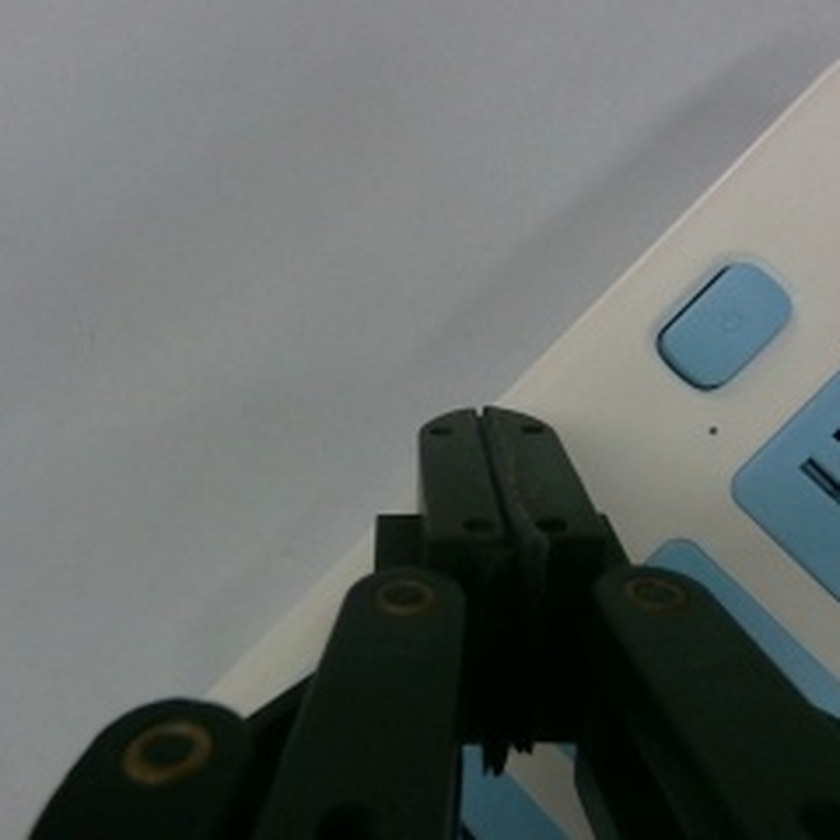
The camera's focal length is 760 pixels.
Query: left or right: which way should the blue switch move to be centred horizontally in the shot?
Result: Left.
Query: Is the blue switch too wide for the robot's fingers, which open to 3 cm? (Y/N)
Result: N.
